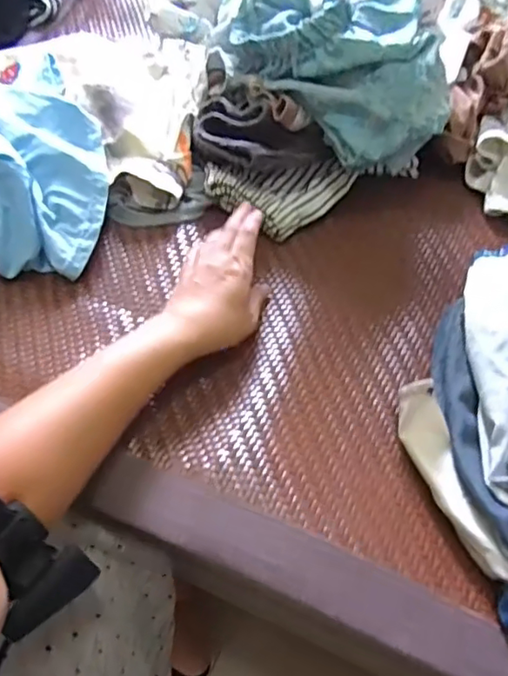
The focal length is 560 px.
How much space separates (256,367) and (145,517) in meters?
0.167

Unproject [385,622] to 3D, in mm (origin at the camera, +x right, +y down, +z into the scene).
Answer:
(91, 197, 371)

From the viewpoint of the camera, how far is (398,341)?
532mm

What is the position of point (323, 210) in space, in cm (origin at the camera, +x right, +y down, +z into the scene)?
(6.6, -12.2, 59.6)

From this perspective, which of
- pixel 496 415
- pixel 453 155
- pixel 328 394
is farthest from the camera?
pixel 453 155

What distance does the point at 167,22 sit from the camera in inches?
27.20

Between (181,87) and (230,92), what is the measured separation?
2.18 inches

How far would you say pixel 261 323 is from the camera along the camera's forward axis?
52.8 centimetres

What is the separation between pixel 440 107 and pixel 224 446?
14.41 inches

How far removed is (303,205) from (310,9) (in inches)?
6.34

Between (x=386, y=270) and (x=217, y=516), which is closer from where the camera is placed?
(x=217, y=516)

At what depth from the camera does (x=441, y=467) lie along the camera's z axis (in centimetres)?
43.5

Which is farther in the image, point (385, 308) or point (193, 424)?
point (385, 308)

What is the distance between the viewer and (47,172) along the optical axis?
0.541m

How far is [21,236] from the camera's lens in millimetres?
527

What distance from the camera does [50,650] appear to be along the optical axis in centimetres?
37.9

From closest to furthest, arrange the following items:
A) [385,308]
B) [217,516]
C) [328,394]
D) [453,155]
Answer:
[217,516] → [328,394] → [385,308] → [453,155]

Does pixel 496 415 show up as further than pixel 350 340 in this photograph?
No

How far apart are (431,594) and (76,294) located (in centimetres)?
39.4

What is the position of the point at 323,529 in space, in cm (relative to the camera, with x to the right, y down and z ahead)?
(5.0, 14.2, 40.2)

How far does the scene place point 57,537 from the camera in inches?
16.22

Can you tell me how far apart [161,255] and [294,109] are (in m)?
0.180

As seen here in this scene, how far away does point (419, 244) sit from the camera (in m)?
0.606
